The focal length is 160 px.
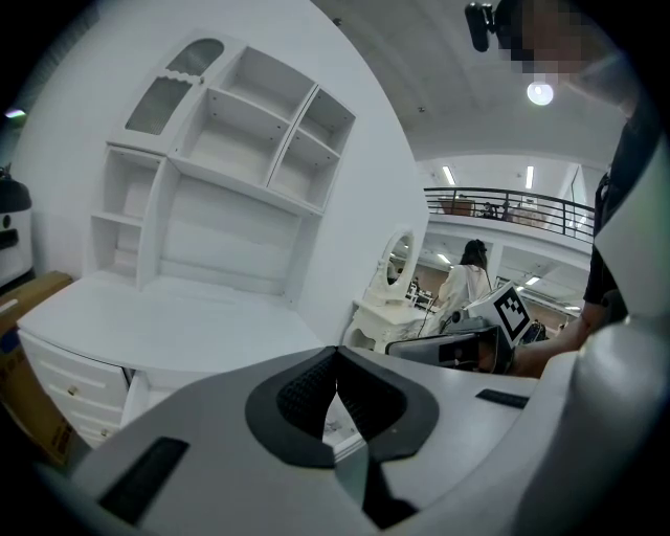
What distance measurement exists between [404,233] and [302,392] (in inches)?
71.10

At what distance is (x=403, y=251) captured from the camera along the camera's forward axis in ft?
6.506

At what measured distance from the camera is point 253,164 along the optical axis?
0.704 metres

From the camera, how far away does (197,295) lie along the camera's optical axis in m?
0.559

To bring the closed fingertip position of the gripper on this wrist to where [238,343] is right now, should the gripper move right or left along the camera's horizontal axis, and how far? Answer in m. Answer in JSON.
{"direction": "left", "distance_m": 0.310}

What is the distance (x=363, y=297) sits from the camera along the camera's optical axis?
154.5cm

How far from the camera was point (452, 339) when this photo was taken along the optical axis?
0.460 feet

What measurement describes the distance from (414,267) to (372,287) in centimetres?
83.9

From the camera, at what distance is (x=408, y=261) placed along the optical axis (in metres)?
1.873

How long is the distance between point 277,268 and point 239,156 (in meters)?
0.670

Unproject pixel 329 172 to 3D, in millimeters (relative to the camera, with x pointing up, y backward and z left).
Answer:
(524, -778, 31)

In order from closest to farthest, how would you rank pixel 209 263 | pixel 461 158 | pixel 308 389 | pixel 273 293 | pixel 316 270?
pixel 308 389
pixel 209 263
pixel 273 293
pixel 316 270
pixel 461 158

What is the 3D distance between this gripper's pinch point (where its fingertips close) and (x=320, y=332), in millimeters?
1306

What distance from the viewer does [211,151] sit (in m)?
0.561

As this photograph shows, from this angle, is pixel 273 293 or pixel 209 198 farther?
pixel 273 293

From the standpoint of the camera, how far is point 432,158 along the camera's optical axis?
3.731 m

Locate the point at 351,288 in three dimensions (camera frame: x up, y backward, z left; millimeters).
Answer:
(-175, -1400, -145)

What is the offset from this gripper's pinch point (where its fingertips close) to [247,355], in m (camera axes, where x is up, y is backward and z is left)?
(-0.200, -0.285, 0.263)

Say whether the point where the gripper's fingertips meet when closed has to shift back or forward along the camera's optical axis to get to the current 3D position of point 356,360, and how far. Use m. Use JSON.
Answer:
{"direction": "back", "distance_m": 0.030}

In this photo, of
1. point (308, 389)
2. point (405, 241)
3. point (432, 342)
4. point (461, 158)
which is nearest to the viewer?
point (308, 389)

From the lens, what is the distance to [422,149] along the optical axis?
3896 mm

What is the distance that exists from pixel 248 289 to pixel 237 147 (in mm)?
791

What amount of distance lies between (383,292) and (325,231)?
932 mm

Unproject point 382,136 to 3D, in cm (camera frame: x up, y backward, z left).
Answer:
(120.1, -115.7, -43.1)

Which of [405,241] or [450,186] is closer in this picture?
[405,241]

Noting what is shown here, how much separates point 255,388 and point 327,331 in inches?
55.02

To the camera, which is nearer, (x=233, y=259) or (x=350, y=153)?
(x=233, y=259)
